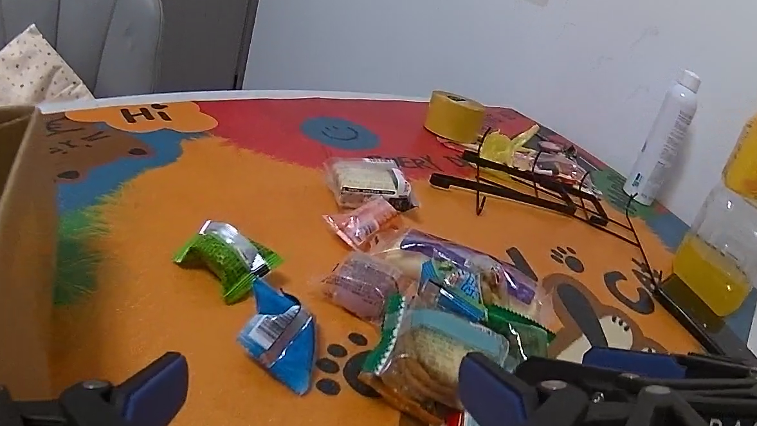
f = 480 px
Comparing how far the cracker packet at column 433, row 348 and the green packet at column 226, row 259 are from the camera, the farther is the green packet.
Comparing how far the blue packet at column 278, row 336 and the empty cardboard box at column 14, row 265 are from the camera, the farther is the blue packet.
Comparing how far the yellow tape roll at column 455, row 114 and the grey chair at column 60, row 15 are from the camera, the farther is the grey chair.
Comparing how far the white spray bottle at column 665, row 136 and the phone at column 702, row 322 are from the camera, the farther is the white spray bottle.
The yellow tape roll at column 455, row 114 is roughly 78 mm across.
